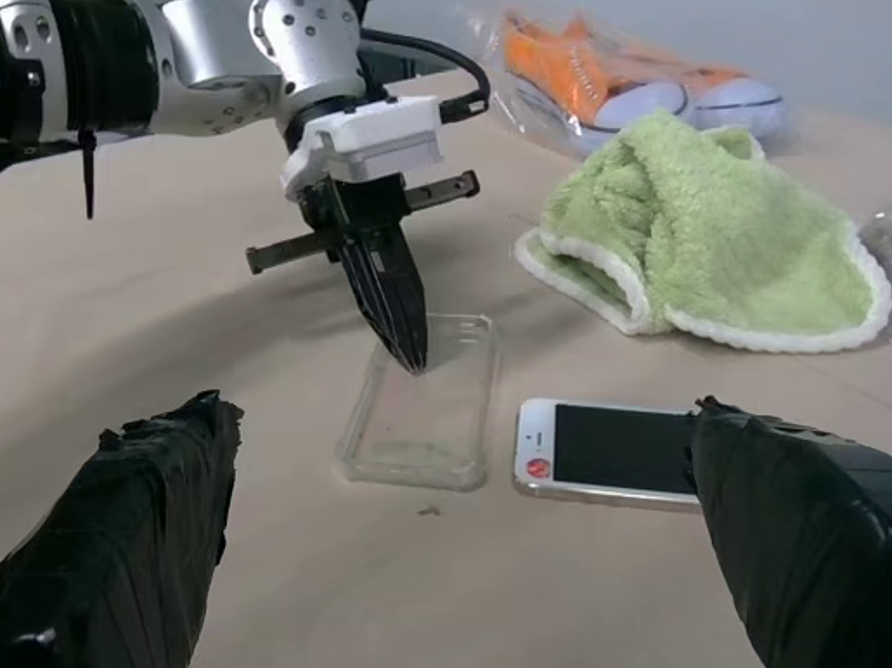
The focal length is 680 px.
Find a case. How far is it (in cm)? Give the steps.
Location: (426, 402)
Opposite edges: (361, 392), (489, 405)
Size in pixels = √((489 − 361)² + (405 − 392)²) = 129 px
Actual size ≈ 6.0 cm
Depth = focal length × actual size ÷ size in pixels = 680 × 6.0 ÷ 129 = 31.6 cm
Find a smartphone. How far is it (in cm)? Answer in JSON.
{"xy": [607, 452], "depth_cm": 28.1}
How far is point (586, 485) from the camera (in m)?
0.266
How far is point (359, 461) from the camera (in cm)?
28.8
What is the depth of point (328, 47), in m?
0.310
